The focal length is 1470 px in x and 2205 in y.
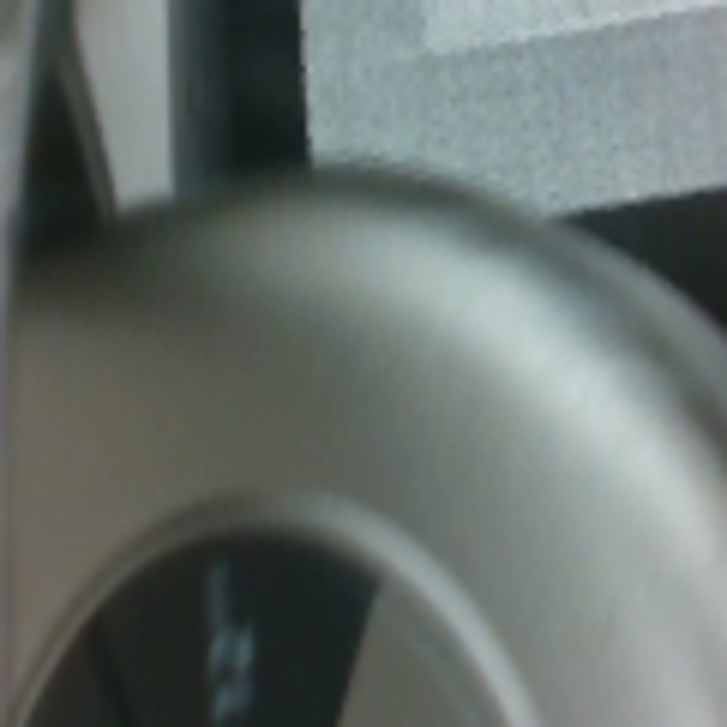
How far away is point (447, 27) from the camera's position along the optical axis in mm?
487

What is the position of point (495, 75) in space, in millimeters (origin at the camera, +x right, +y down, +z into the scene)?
(44, -64, 484)

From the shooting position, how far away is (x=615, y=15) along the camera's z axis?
0.485 metres

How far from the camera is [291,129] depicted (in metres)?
0.483

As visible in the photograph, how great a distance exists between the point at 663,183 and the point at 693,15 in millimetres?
40

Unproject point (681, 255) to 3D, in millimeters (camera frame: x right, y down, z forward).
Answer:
(103, -23, 475)

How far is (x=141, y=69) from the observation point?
1.140 ft

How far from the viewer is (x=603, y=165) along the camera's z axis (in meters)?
0.480

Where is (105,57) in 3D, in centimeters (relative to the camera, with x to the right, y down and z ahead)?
(-6.1, -4.8, 34.8)

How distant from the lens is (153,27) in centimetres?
34.9

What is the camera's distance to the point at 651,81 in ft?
1.580

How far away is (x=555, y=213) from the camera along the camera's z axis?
18.83 inches

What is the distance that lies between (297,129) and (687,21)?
0.131 meters

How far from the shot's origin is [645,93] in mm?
481
